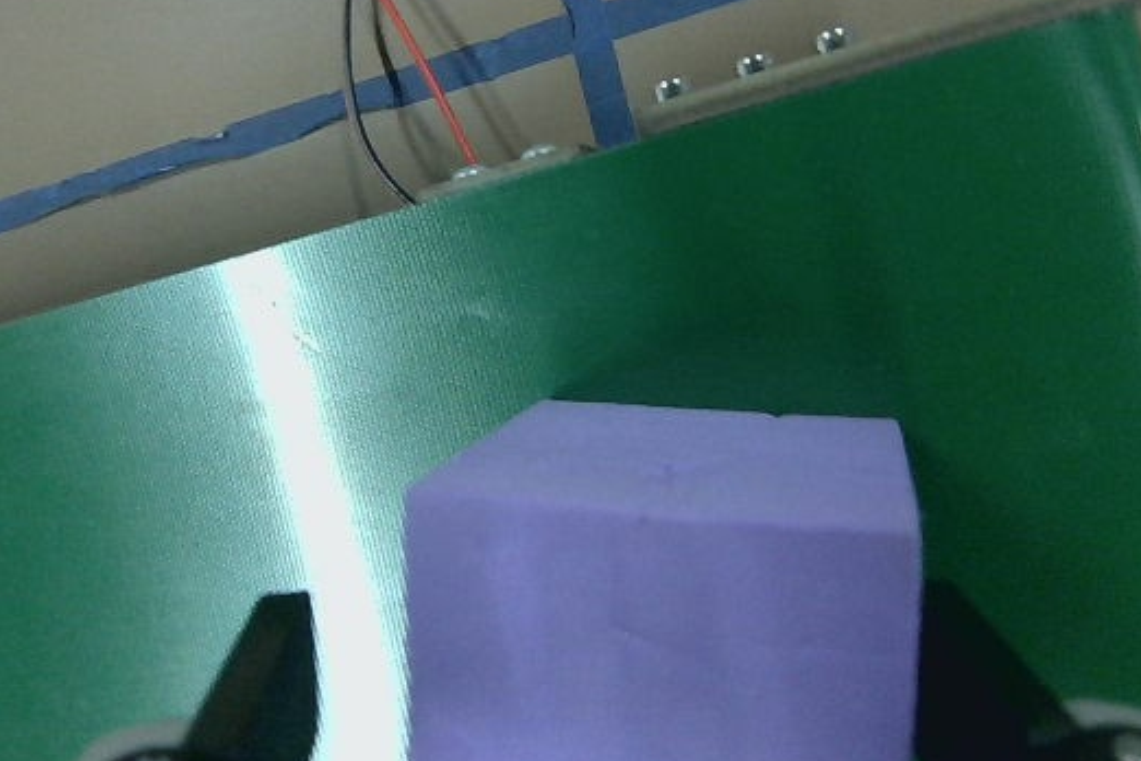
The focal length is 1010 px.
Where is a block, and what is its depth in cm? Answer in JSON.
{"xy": [665, 600], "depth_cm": 12.3}
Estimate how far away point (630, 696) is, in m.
0.124
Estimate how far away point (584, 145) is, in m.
0.251
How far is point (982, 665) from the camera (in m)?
0.121
